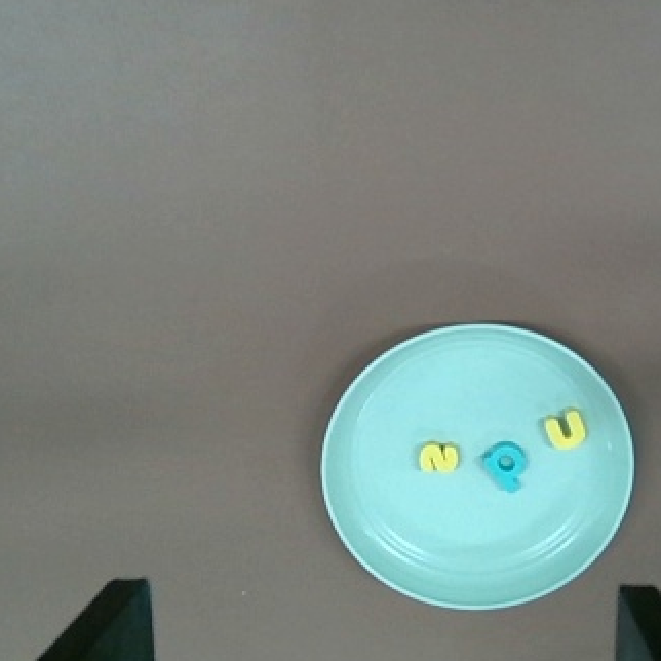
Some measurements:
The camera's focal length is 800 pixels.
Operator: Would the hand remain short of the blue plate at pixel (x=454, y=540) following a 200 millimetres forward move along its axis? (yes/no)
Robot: yes
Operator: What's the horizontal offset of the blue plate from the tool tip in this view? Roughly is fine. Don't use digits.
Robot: right by twenty-one millimetres
